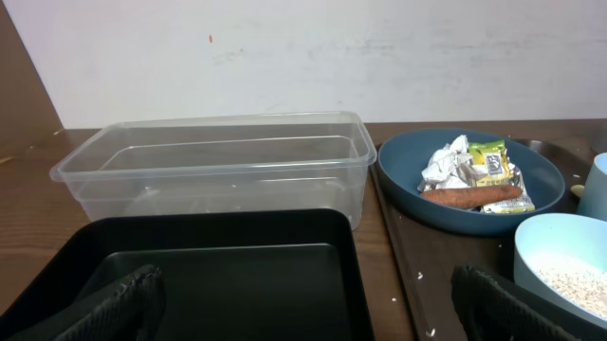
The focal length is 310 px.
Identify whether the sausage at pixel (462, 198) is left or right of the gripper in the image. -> right
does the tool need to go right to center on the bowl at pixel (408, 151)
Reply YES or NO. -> YES
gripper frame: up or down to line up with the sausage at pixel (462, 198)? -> down
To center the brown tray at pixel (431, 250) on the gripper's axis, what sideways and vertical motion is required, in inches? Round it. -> 5 in to the right; 6 in down
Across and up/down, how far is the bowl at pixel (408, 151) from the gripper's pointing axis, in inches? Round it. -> 6 in to the right; 4 in down
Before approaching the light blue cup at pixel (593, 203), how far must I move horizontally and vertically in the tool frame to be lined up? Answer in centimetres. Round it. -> 27 cm to the right; 8 cm down
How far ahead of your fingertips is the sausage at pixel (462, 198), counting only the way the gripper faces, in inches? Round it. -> about 9 in
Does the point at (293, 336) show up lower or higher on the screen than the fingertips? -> lower
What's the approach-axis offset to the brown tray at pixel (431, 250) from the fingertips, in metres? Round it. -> about 0.18 m
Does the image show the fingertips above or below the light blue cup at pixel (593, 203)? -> below
